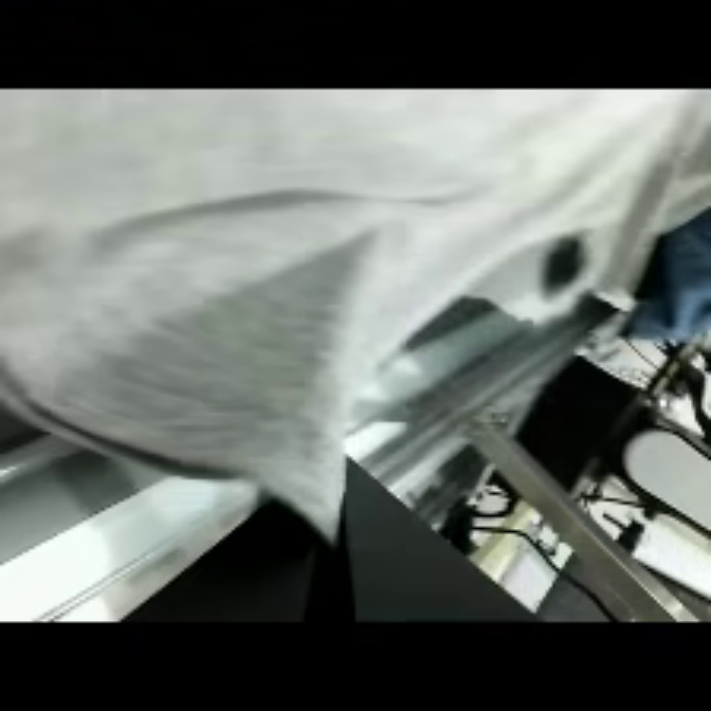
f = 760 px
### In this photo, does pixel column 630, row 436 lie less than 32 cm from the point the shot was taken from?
no

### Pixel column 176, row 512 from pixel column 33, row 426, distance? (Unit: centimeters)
About 9.1 cm.

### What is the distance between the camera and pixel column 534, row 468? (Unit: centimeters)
Around 50.8 cm.

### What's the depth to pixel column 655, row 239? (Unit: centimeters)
Around 75.2 cm.

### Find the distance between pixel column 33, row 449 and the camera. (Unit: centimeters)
Somewhere near 21.2 cm.

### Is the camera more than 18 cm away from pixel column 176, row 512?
yes

